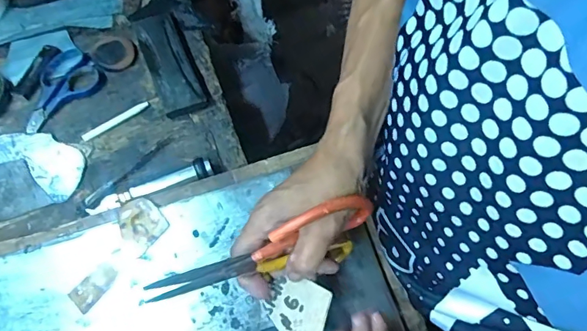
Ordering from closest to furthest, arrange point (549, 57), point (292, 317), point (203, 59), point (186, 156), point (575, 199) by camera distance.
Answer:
point (549, 57), point (575, 199), point (292, 317), point (186, 156), point (203, 59)

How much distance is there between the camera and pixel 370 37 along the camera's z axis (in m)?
0.389

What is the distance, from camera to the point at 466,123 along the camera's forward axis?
271 millimetres

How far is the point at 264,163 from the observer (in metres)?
0.489

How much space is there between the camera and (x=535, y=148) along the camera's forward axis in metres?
0.237

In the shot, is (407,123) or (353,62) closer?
(407,123)

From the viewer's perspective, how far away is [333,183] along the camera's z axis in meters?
0.355

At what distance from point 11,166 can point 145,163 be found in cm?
15.3

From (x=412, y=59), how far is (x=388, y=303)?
23.1cm

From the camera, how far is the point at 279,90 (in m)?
1.539

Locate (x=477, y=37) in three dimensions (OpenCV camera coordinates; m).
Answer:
(0.091, -0.063, 0.235)

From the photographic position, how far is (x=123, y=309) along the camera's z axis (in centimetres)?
43.7

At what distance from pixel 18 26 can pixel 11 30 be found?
11mm

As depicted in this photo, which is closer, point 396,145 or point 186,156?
point 396,145

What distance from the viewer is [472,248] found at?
315 mm

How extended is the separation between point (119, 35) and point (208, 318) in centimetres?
38.4

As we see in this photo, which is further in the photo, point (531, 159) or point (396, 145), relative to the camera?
point (396, 145)

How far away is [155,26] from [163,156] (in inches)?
7.11

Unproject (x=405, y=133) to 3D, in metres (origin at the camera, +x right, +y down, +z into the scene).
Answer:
(0.077, -0.022, 0.323)

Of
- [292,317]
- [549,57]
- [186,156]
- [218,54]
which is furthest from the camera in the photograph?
[218,54]

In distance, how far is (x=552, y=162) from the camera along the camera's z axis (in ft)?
0.773

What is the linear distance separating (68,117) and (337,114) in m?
0.356

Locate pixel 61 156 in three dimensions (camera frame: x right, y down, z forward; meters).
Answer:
(-0.270, -0.011, 0.527)
